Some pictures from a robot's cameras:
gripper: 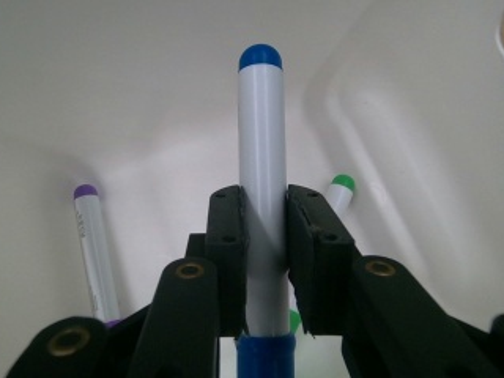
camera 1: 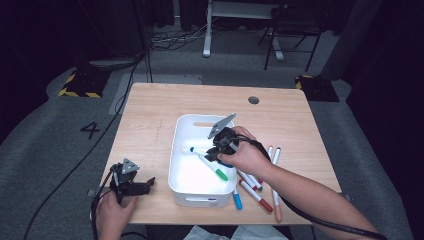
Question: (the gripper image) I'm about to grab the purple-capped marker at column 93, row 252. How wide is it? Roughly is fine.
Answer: 15 mm.

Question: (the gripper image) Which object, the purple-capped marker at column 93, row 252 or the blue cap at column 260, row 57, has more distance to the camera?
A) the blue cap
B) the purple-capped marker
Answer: B

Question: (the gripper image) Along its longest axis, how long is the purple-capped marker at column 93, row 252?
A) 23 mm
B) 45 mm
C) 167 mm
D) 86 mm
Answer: D

